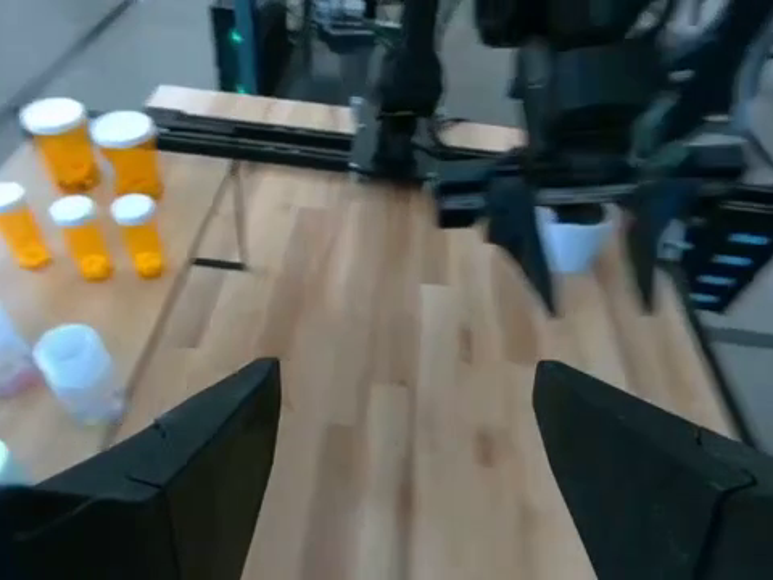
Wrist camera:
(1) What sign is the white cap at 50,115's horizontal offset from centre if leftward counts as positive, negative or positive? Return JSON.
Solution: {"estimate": "positive"}
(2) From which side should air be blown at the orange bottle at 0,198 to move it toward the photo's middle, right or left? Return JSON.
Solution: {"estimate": "left"}
